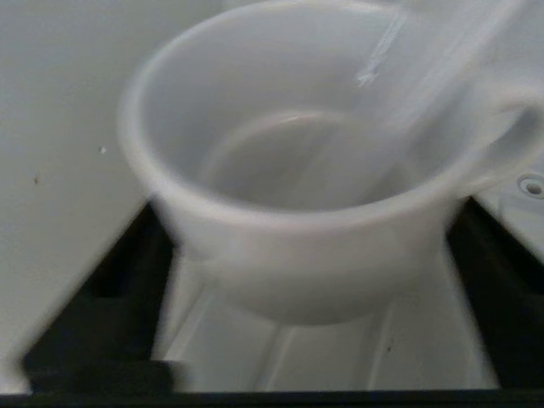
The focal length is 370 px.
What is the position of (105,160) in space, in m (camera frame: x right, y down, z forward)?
(-0.085, -0.022, 0.190)

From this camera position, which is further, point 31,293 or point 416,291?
point 31,293

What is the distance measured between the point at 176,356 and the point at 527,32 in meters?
0.168

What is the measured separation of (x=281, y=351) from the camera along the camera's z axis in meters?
0.124

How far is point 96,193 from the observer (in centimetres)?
18.8

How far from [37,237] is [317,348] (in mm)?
133

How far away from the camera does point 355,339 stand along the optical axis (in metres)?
0.122

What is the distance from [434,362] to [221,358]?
0.069m

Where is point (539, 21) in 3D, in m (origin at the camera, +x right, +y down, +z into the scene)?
(0.092, -0.063, 0.124)

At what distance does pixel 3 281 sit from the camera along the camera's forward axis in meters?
0.160

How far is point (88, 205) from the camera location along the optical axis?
18.6 centimetres

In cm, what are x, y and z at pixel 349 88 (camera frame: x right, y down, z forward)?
(2.5, -3.8, 12.1)

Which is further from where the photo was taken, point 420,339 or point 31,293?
point 31,293

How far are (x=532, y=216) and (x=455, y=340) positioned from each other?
0.061 m

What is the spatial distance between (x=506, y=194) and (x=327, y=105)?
0.085m

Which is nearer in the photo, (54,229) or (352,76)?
(352,76)

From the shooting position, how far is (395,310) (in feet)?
0.416

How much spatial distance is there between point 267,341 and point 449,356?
5.9cm

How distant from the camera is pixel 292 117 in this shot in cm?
13.1

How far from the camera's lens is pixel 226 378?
121 mm

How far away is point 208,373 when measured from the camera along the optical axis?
0.404 feet
